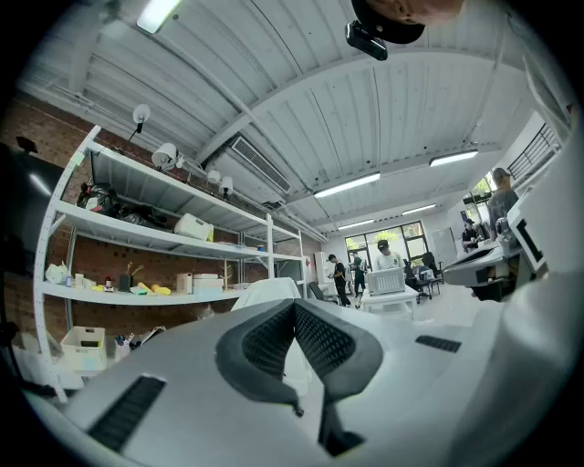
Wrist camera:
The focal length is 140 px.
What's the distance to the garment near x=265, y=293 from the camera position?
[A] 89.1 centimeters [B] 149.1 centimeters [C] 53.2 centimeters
C
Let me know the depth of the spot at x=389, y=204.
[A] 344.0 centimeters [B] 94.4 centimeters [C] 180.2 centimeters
A
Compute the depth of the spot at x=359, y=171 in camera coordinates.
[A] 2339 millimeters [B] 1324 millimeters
A
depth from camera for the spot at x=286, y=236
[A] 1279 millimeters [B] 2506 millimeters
B
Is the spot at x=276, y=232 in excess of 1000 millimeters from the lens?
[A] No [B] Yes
B
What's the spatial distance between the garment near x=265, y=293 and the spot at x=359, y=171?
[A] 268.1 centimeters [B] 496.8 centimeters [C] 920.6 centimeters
A
